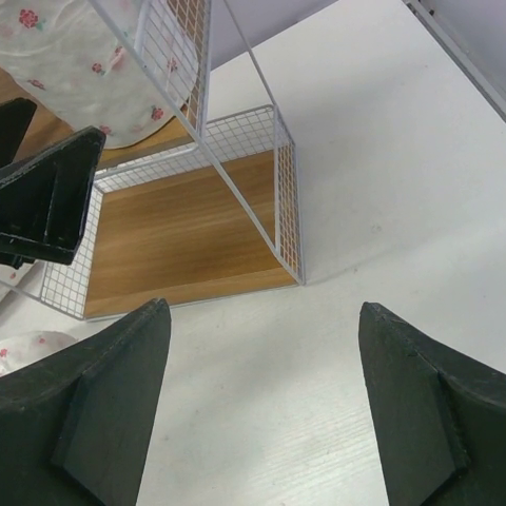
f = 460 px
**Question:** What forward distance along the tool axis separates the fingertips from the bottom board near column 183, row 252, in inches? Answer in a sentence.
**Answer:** The approach depth from the fingertips to the bottom board near column 183, row 252 is about 11.3 in.

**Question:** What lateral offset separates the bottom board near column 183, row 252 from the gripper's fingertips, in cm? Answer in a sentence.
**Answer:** Relative to the jaws, the side-to-side position of the bottom board near column 183, row 252 is 10.6 cm left.

